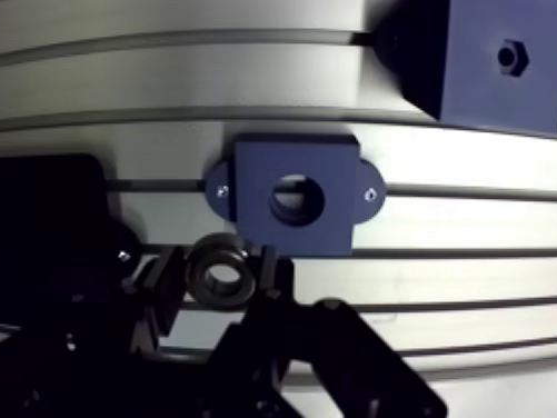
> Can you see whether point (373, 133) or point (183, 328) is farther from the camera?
point (183, 328)
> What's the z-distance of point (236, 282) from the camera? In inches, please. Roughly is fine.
7
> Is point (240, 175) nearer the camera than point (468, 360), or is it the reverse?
point (240, 175)
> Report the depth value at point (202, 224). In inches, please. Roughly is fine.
12
